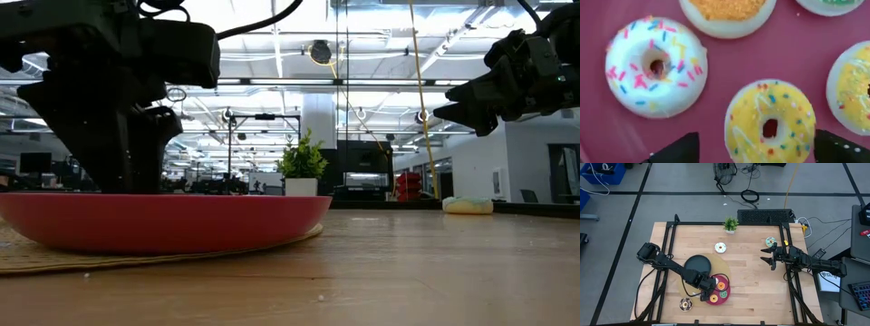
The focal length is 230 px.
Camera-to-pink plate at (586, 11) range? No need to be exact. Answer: approx. 10 cm
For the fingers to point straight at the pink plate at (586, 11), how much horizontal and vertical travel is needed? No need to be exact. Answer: 8 cm to the left; 6 cm up
